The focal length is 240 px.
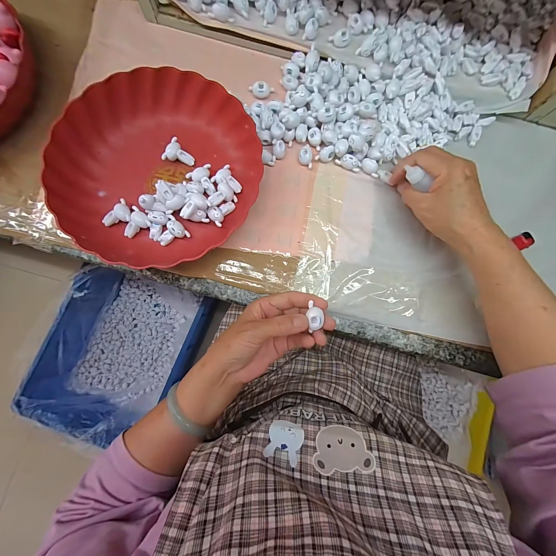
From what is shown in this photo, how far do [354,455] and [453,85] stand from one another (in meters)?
0.49

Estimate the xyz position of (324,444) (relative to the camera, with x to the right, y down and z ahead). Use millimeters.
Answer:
(42, 151, 221)

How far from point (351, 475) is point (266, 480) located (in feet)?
0.24

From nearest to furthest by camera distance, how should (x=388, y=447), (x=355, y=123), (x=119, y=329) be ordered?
1. (x=388, y=447)
2. (x=355, y=123)
3. (x=119, y=329)

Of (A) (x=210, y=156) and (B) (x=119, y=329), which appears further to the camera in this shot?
(B) (x=119, y=329)

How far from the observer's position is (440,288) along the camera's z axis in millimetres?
323

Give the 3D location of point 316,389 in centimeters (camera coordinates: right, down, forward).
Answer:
(5.4, 15.6, 34.1)

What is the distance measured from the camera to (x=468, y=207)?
0.25 metres

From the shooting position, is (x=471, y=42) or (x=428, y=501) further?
(x=471, y=42)

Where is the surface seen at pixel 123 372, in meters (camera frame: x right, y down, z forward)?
(-0.612, 0.377, 0.969)

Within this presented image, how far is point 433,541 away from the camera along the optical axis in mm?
170

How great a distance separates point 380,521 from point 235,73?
54.1cm

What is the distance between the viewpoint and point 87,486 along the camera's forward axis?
0.25m

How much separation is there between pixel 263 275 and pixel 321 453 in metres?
0.20

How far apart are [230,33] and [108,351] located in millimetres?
1094

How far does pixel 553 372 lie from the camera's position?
0.22 metres

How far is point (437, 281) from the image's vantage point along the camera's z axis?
323 millimetres

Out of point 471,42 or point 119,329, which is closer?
point 471,42

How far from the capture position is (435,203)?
274mm

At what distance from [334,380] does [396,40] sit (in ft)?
1.59

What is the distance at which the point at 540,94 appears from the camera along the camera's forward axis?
1.075 feet

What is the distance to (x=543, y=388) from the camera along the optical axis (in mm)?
229

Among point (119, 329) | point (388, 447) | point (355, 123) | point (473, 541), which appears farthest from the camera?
point (119, 329)
